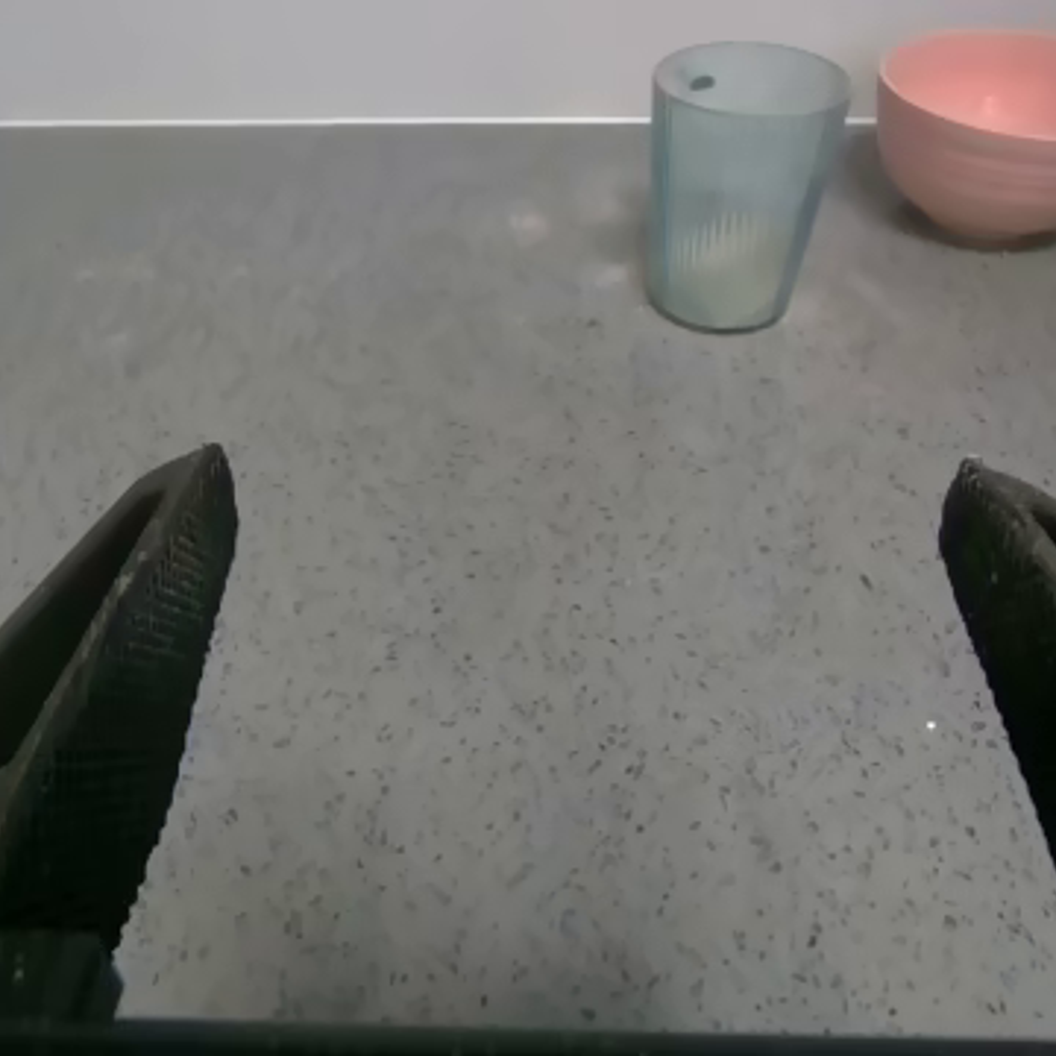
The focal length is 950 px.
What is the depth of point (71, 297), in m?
0.491
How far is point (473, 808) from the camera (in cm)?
28.4
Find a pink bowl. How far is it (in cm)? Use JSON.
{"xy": [1022, 162], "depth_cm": 44.5}
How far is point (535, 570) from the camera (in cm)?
35.1
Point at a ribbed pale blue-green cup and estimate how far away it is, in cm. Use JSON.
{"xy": [714, 174], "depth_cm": 39.6}
